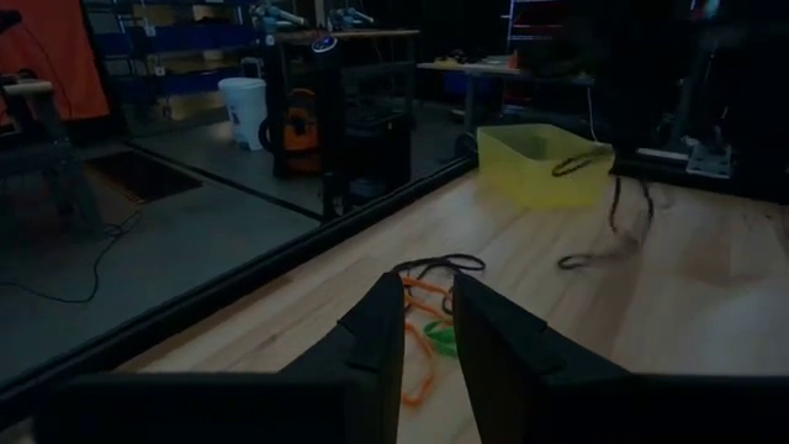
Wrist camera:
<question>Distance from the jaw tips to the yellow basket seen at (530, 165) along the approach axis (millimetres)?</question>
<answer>About 398 millimetres.</answer>
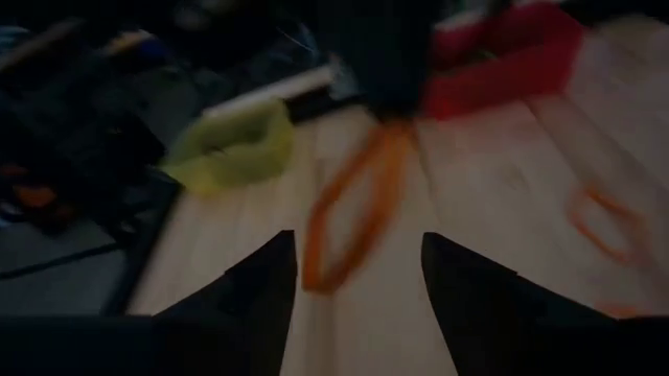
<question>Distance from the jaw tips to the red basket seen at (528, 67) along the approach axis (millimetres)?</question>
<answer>About 320 millimetres.</answer>
